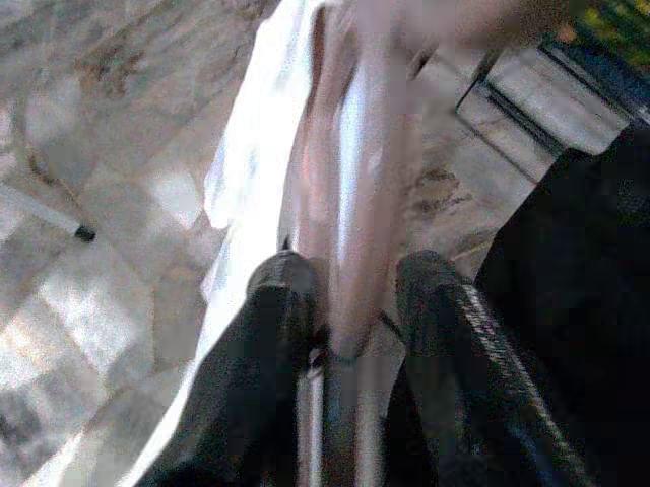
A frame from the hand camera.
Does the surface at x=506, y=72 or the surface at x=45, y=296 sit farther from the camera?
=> the surface at x=506, y=72
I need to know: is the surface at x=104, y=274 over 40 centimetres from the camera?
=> yes
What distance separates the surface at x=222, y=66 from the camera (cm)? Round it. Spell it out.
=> one hundred two centimetres
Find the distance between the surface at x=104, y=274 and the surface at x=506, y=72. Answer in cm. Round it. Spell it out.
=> one hundred fifteen centimetres
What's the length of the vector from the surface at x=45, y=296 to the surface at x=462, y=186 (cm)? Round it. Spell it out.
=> ninety-four centimetres
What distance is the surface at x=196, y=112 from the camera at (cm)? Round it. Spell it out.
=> ninety-five centimetres
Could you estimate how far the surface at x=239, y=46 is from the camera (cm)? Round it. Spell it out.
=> one hundred six centimetres
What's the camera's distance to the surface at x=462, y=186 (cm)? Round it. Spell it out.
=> one hundred six centimetres
